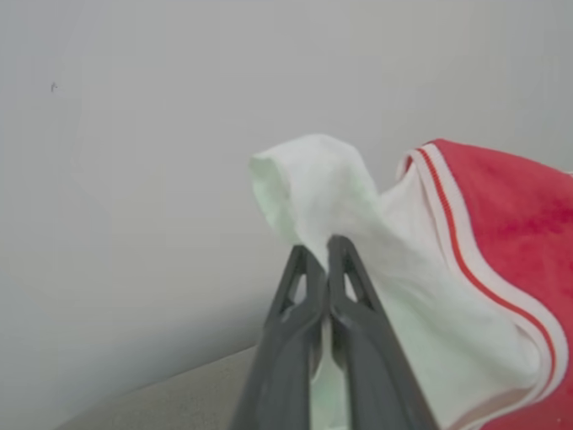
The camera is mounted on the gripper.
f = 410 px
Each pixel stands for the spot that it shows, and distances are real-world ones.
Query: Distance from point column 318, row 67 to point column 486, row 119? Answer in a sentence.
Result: The Euclidean distance from point column 486, row 119 to point column 318, row 67 measures 27 cm.
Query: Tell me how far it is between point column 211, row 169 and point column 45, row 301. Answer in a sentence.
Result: The 3D distance between point column 211, row 169 and point column 45, row 301 comes to 27 cm.
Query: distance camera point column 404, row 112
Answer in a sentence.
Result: Relative to the camera, point column 404, row 112 sits at a depth of 50 cm.
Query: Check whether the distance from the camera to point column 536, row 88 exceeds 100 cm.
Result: No
